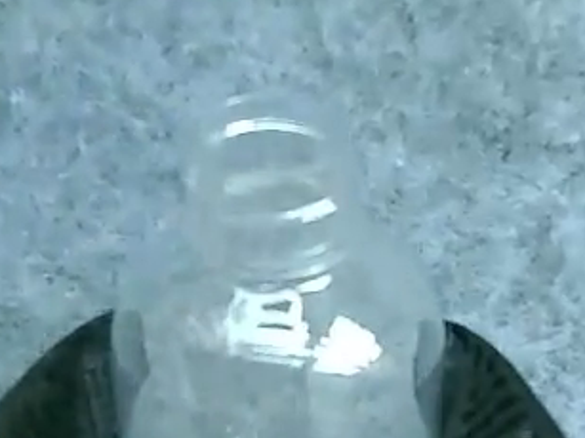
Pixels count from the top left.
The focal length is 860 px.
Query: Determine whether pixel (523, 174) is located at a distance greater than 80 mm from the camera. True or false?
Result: true
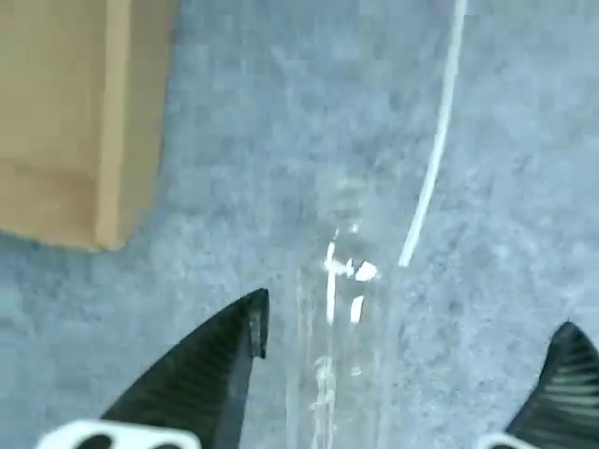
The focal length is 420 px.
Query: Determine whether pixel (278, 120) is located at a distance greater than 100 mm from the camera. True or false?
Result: true
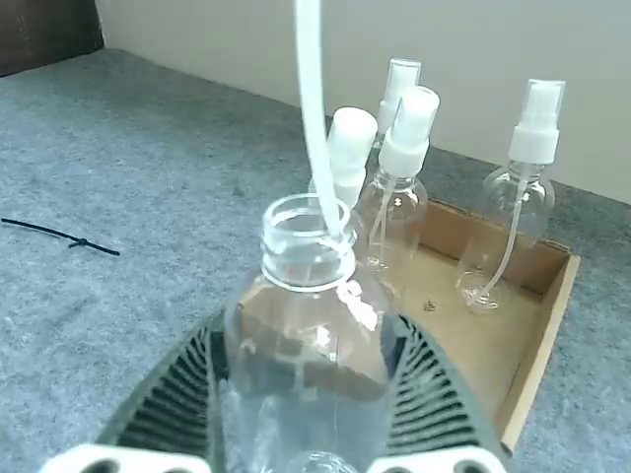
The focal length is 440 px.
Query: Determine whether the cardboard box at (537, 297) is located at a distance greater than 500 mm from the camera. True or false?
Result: false
